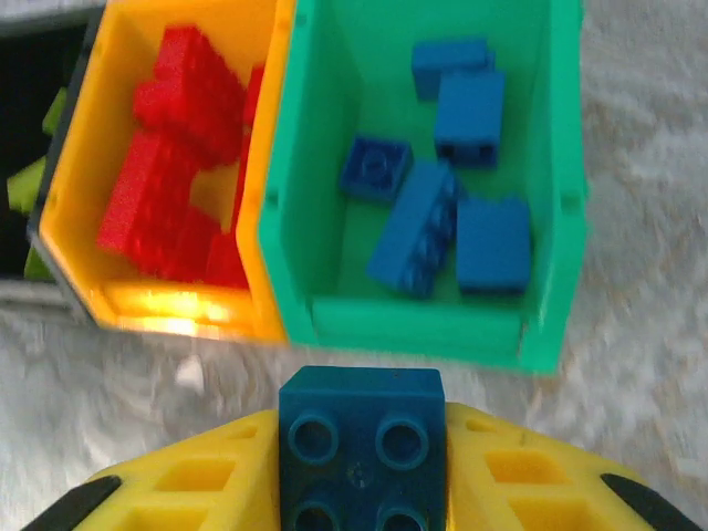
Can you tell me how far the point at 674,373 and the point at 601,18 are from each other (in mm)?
194

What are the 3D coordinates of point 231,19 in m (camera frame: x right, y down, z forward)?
(-0.068, -0.135, 0.235)

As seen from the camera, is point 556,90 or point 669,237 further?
point 669,237

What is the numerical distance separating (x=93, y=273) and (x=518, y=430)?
231mm

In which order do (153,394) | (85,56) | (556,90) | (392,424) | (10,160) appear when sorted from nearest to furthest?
(392,424) < (556,90) < (85,56) < (153,394) < (10,160)

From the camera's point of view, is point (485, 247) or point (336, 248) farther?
point (336, 248)

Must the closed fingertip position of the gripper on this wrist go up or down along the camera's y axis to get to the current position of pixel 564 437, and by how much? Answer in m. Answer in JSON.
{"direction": "down", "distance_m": 0.043}

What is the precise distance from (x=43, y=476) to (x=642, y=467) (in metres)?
0.34

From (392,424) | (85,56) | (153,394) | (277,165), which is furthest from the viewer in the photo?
(153,394)

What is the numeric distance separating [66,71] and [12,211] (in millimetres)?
104

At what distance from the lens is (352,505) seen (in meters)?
0.08

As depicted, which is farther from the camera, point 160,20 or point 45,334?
point 45,334

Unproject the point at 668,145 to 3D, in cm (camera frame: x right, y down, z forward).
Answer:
(15.7, -6.0, 21.4)

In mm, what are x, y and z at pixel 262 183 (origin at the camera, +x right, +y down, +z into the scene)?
(-39, -35, 182)

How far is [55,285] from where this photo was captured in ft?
0.81

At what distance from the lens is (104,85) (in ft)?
0.77

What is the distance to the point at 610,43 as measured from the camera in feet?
0.77

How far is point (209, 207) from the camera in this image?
0.28 metres

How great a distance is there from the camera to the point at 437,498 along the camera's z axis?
0.08 m

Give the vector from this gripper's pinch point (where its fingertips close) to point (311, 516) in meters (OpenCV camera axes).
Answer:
(-0.009, 0.011, -0.013)

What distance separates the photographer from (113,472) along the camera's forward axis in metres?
0.07

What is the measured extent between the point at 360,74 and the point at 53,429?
0.30 metres

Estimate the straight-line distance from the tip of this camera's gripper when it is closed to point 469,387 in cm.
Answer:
13.4

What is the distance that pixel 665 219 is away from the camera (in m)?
0.21

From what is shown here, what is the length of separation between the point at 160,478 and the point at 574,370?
0.19m

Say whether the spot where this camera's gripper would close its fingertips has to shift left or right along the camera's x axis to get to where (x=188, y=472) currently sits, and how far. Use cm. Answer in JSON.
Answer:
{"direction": "left", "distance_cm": 2.9}

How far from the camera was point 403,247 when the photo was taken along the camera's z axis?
20.3 centimetres
